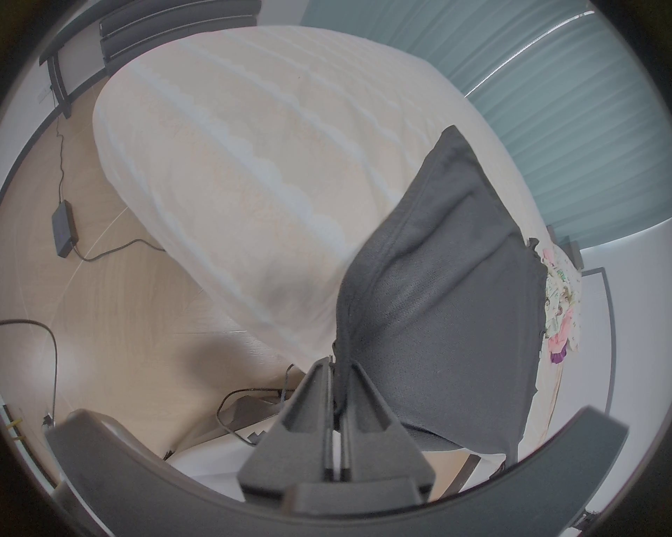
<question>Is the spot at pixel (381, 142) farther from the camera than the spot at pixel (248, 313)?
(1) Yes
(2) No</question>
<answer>1</answer>
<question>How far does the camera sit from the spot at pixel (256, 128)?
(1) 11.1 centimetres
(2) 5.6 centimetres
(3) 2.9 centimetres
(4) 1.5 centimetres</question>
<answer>1</answer>
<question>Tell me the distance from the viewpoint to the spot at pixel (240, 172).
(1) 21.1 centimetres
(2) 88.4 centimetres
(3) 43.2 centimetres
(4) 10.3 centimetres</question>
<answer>4</answer>
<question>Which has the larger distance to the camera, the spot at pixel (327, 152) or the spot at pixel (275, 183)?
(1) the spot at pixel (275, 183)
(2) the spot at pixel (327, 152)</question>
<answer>2</answer>
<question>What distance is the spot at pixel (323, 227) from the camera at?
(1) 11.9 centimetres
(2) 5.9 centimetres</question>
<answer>1</answer>
